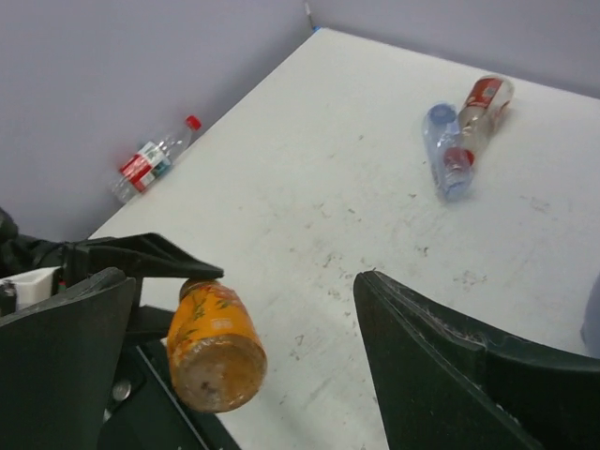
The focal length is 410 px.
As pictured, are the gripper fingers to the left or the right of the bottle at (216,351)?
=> Right.
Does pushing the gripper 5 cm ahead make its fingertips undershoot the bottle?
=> No.
